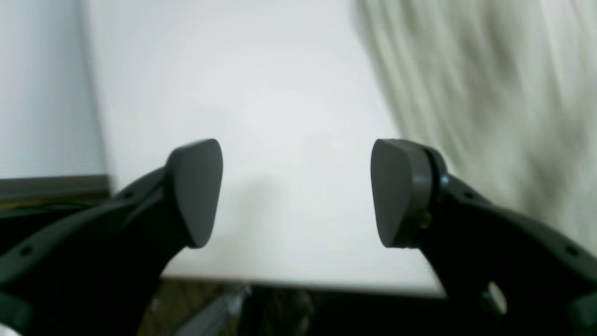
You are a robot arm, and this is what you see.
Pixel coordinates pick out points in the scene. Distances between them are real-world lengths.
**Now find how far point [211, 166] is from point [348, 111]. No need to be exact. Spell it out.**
Twelve centimetres.

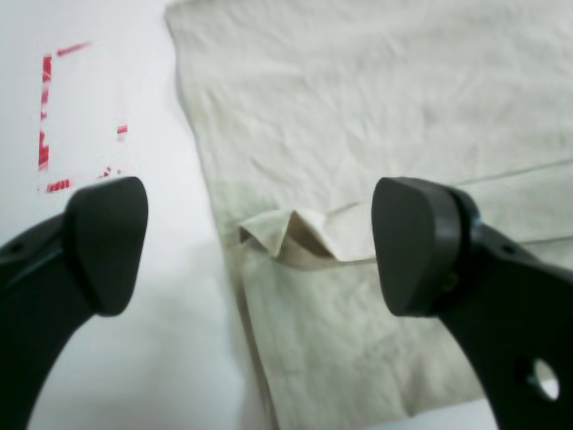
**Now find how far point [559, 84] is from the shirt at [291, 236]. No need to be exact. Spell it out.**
Nineteen centimetres.

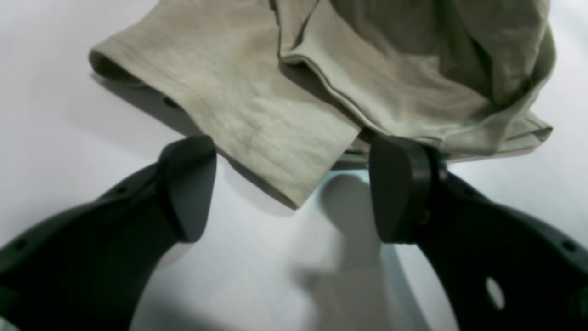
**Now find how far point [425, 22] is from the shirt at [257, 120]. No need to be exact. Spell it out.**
Eleven centimetres.

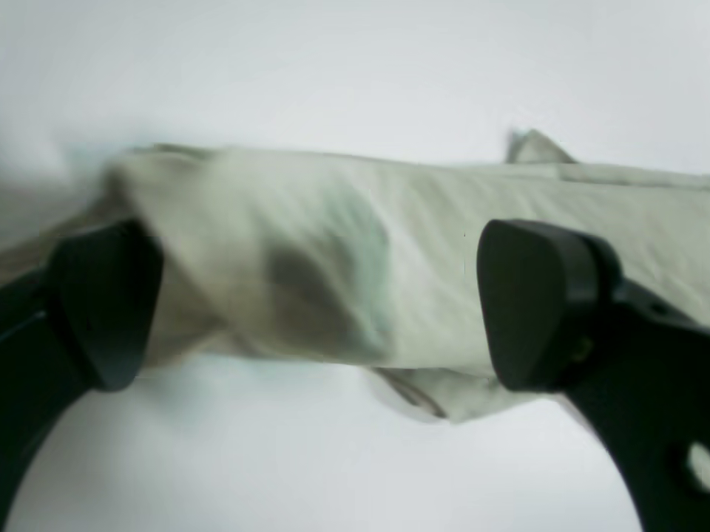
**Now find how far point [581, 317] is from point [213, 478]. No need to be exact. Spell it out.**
Thirteen centimetres.

